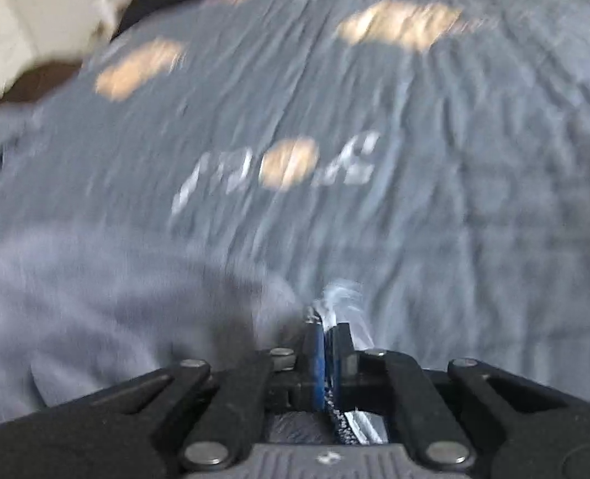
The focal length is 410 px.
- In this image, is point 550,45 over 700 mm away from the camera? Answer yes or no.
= no
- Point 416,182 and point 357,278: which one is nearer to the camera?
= point 357,278
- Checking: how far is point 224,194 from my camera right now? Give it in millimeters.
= 377
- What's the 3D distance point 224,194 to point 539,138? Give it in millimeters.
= 297
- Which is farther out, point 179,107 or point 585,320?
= point 179,107
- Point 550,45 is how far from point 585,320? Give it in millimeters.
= 427
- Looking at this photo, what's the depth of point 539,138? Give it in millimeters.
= 318
